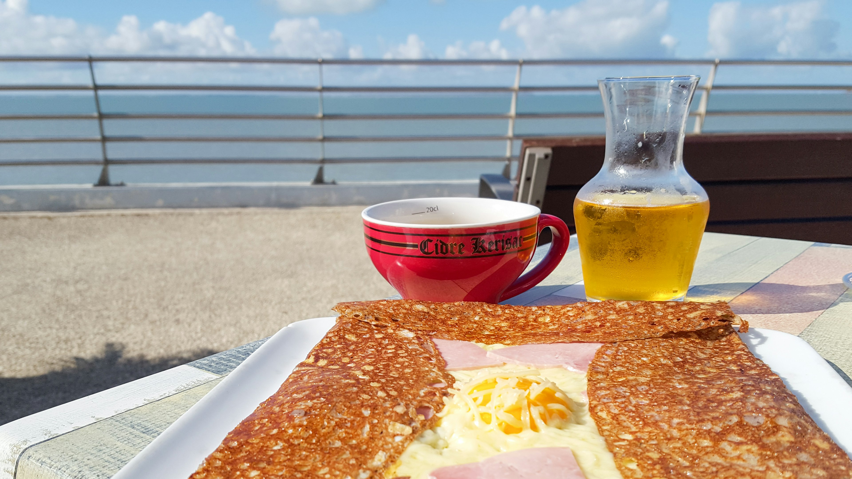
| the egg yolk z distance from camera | 0.365 metres |
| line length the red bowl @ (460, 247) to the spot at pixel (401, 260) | 0.044 metres |
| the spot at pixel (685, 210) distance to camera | 0.514 metres |
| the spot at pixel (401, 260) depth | 0.528 metres |
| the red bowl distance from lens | 0.514 metres |
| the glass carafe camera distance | 0.525 metres |
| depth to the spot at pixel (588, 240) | 0.544 metres |
